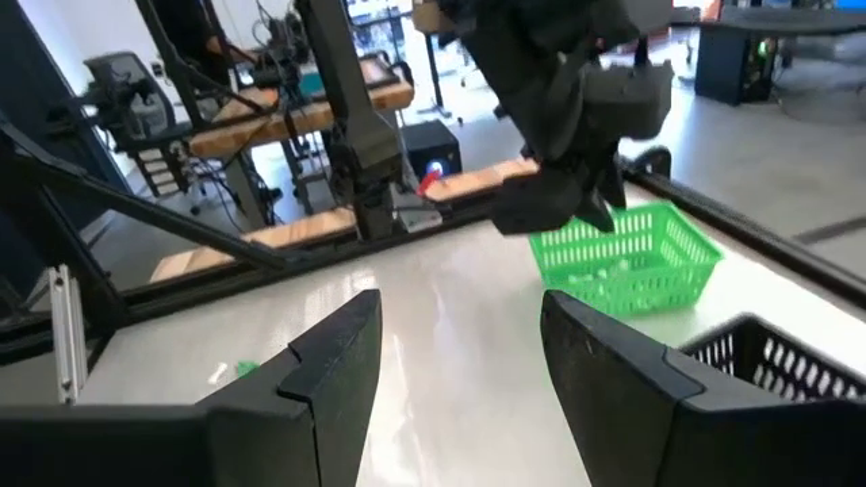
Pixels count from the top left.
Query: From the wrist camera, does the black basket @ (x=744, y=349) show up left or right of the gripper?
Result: Confirmed: right.
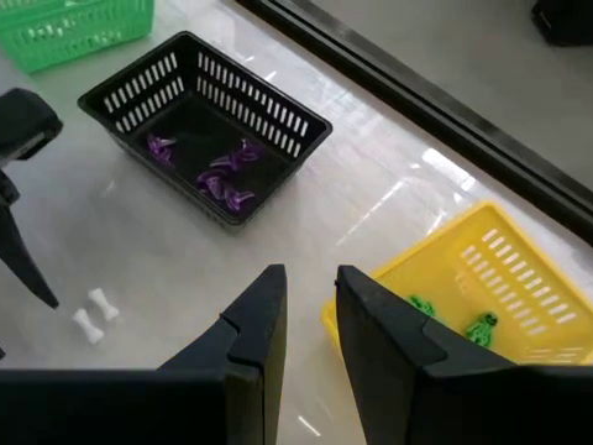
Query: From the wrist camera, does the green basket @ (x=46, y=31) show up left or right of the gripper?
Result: Confirmed: left.
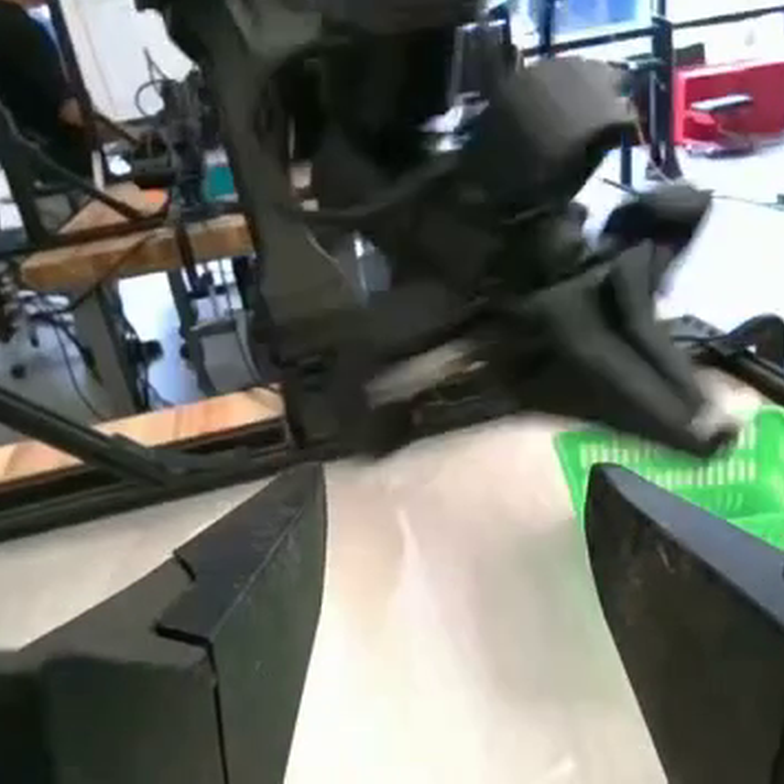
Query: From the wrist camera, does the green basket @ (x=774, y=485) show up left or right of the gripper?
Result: Confirmed: right.
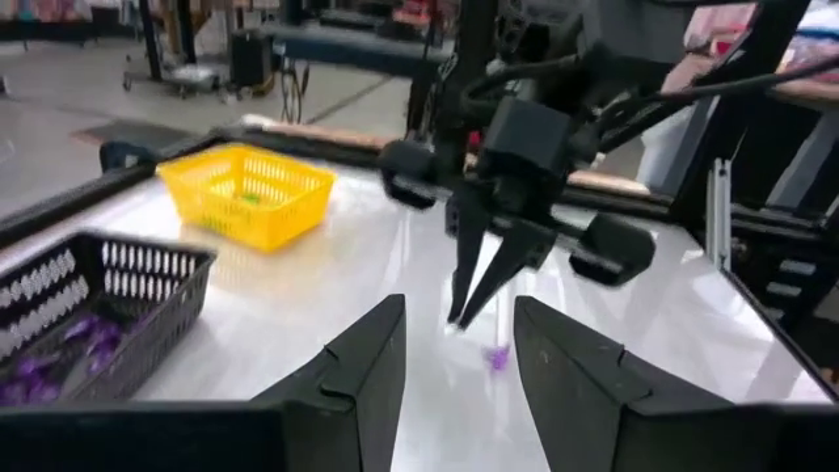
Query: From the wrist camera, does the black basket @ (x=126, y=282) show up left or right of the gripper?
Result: Confirmed: left.
